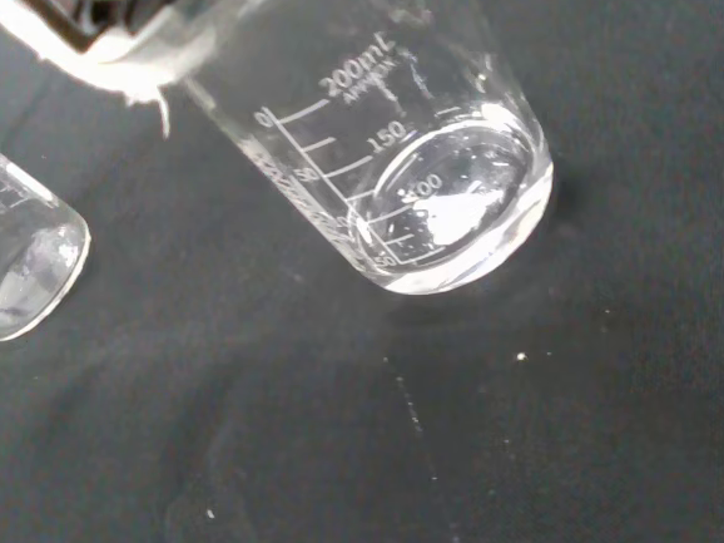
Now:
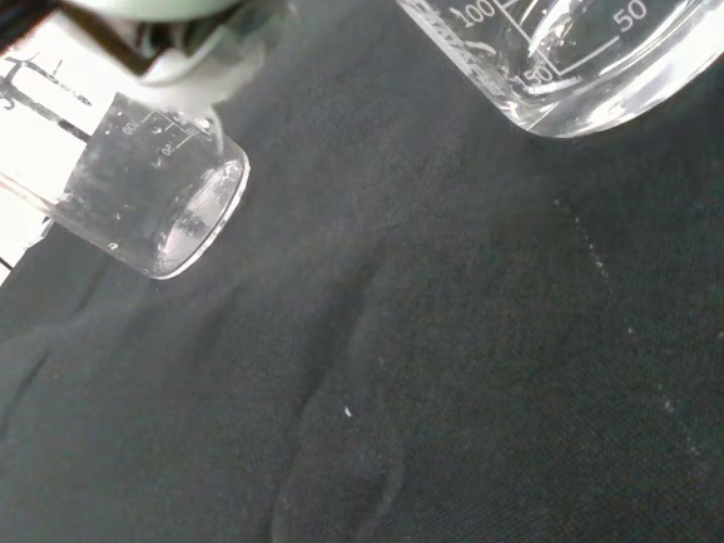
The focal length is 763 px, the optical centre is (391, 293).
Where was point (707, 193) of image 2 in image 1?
[487, 380]
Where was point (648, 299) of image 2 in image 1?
[446, 455]
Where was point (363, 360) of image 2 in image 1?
[224, 468]
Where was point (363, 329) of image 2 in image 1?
[222, 438]
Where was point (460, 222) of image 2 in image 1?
[306, 356]
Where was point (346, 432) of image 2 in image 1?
[210, 532]
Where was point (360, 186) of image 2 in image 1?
[212, 294]
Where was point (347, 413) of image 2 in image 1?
[210, 515]
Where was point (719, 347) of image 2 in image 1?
[490, 502]
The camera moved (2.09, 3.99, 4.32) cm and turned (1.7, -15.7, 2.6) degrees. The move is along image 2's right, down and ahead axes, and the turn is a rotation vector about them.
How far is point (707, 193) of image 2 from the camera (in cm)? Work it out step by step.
In image 1: (487, 380)
Lens distortion: small
Corrected for the turn = (487, 380) rotated by (-1.7, 15.7, -2.6) degrees = (719, 401)
Shift in y = 401 - 193 = 208 px
Pixels from centre = 401 - 293 = 108 px
Depth = (focal length × move down - pixels from centre × move ahead) / shift = (763 × 3.99 - 108 × 4.32) / 208 = (3044.37 - 466.56) / 208 = 2577.81 / 208 = 12.4 cm
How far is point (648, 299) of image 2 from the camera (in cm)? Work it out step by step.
In image 1: (446, 455)
Lens distortion: small
Corrected for the turn = (446, 455) rotated by (-1.7, 15.7, -2.6) degrees = (676, 482)
Shift in y = 482 - 299 = 183 px
Pixels from centre = 482 - 293 = 189 px
Depth = (focal length × move down - pixels from centre × move ahead) / shift = (763 × 3.99 - 189 × 4.32) / 183 = (3044.37 - 816.48) / 183 = 2227.89 / 183 = 12.2 cm
